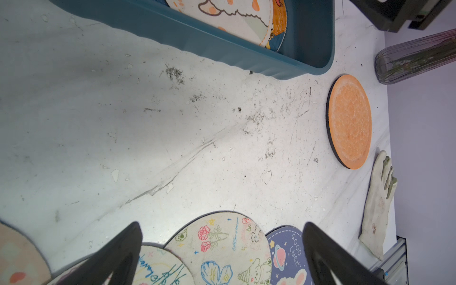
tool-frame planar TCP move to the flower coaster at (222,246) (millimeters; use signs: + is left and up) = (+4, -125)
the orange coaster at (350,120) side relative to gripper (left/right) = right
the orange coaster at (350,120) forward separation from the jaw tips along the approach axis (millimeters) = 307
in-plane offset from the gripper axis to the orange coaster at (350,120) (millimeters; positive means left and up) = (-309, -48)
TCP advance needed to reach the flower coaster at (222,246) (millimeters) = 67
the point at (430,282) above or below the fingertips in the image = below
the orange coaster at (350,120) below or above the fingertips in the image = above
